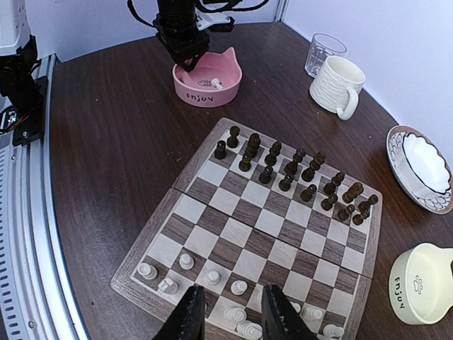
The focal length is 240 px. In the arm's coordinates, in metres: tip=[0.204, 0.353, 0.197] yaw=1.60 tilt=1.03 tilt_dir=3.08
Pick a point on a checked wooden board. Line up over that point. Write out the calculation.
Checked wooden board: pixel (244, 229)
Spot straight below the gripper: (214, 308)
Gap right in the image ~ 0.035 m
Gap up in the image ~ 0.091 m
Image right, in the arm's axes = (cos(yaw), sin(yaw)) = (cos(1.60), sin(1.60)) = (-0.029, 1.000)
Image up, in the arm's axes = (-sin(yaw), cos(yaw)) = (-1.000, -0.029)
Move = gap right * image right + gap up * image up = 0.035 * (-0.029, 1.000) + 0.091 * (-1.000, -0.029) = (-0.092, 0.032) m
New position = tip + move = (0.204, 0.353) + (-0.092, 0.032) = (0.112, 0.385) m
Length of the move = sqrt((-0.092)**2 + 0.032**2) = 0.097 m
Lined up before the move (within 0.02 m)? 0.097 >= 0.02, so no
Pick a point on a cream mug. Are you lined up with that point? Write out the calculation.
Cream mug: pixel (335, 88)
Spot straight below the gripper: (214, 308)
Gap right in the image ~ 0.219 m
Gap up in the image ~ 0.348 m
Image right, in the arm's axes = (cos(yaw), sin(yaw)) = (cos(1.60), sin(1.60)) = (-0.029, 1.000)
Image up, in the arm's axes = (-sin(yaw), cos(yaw)) = (-1.000, -0.029)
Move = gap right * image right + gap up * image up = 0.219 * (-0.029, 1.000) + 0.348 * (-1.000, -0.029) = (-0.354, 0.209) m
New position = tip + move = (0.204, 0.353) + (-0.354, 0.209) = (-0.150, 0.562) m
Length of the move = sqrt((-0.354)**2 + 0.209**2) = 0.411 m
Lined up (within 0.02 m)? 0.411 >= 0.02, so no
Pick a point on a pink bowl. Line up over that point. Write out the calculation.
Pink bowl: pixel (230, 74)
Spot straight below the gripper: (214, 308)
Gap right in the image ~ 0.022 m
Gap up in the image ~ 0.395 m
Image right, in the arm's axes = (cos(yaw), sin(yaw)) = (cos(1.60), sin(1.60)) = (-0.029, 1.000)
Image up, in the arm's axes = (-sin(yaw), cos(yaw)) = (-1.000, -0.029)
Move = gap right * image right + gap up * image up = 0.022 * (-0.029, 1.000) + 0.395 * (-1.000, -0.029) = (-0.396, 0.011) m
New position = tip + move = (0.204, 0.353) + (-0.396, 0.011) = (-0.192, 0.364) m
Length of the move = sqrt((-0.396)**2 + 0.011**2) = 0.396 m
Lined up before the move (within 0.02 m)? 0.396 >= 0.02, so no
